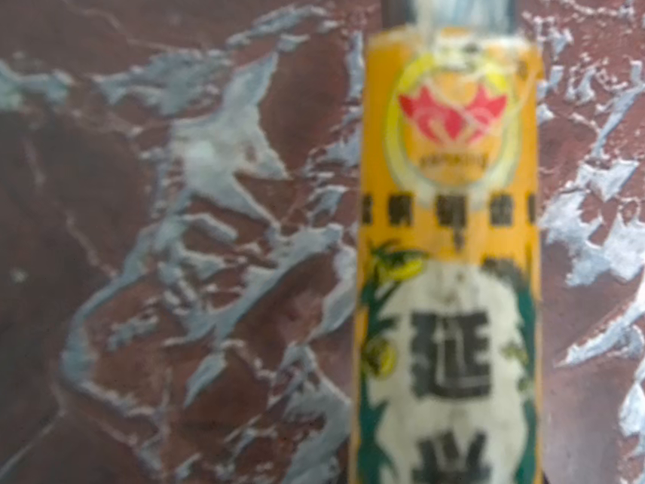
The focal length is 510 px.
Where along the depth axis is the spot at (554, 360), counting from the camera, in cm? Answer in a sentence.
The distance between the lens and the spot at (554, 360) is 10.7 centimeters.
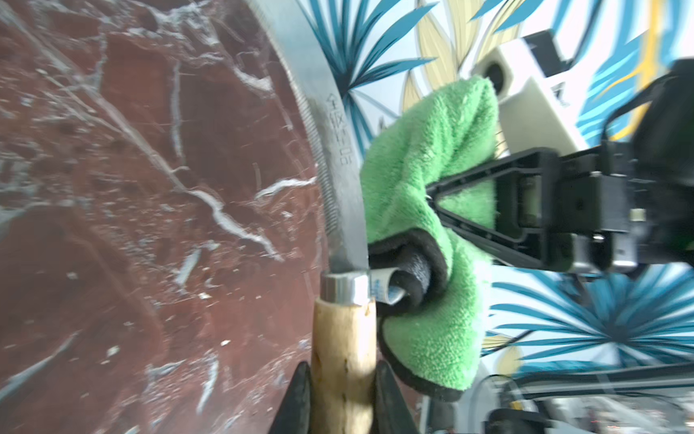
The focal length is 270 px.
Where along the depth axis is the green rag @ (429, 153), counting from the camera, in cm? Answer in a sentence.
The distance between the lens and the green rag @ (429, 153) is 15.0 centimeters.
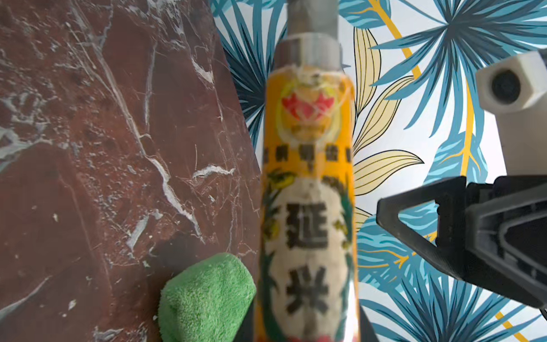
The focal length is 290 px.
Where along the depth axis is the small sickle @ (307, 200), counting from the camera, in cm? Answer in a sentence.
The distance between the lens and the small sickle @ (307, 200) is 5.4 centimeters.
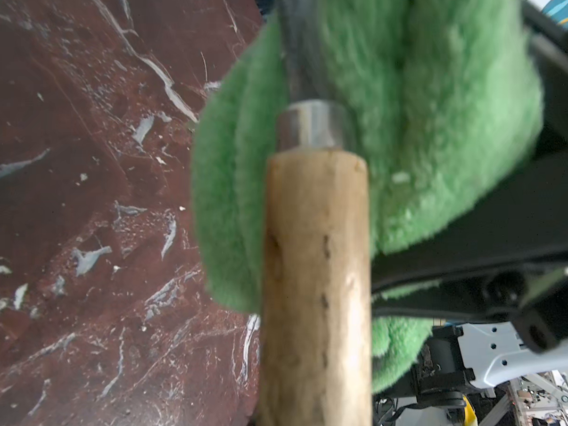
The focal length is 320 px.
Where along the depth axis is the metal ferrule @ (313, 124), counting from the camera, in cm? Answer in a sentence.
The distance between the lens and the metal ferrule @ (313, 124) is 5.9 centimeters.
